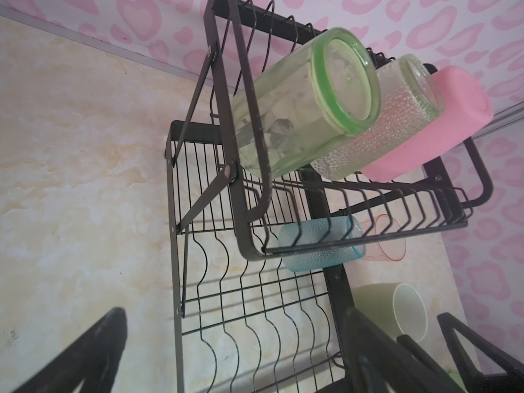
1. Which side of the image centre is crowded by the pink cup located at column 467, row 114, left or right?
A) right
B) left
A) right
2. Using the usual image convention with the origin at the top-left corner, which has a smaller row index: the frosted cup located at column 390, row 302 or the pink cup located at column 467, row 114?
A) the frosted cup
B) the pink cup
B) the pink cup
